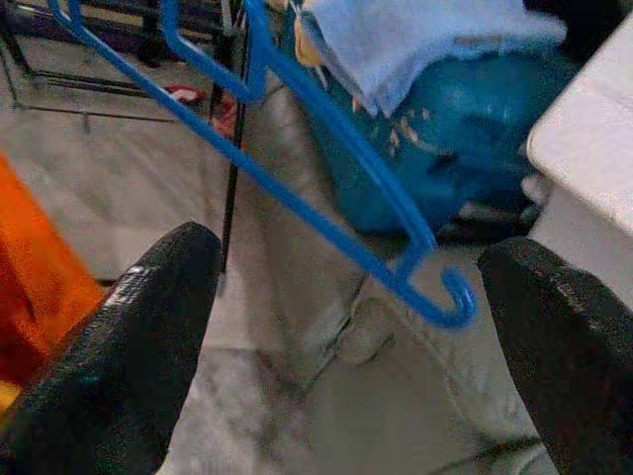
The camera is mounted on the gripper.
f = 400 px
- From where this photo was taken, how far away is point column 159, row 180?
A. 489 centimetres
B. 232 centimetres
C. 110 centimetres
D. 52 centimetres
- C
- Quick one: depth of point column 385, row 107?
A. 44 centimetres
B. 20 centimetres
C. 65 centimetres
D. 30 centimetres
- A
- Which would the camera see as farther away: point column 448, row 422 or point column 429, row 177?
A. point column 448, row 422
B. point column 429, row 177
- B
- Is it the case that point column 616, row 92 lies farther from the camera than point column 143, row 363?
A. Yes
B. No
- A
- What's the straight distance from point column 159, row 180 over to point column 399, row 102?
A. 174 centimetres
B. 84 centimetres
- B
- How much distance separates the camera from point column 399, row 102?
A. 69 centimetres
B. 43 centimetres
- B
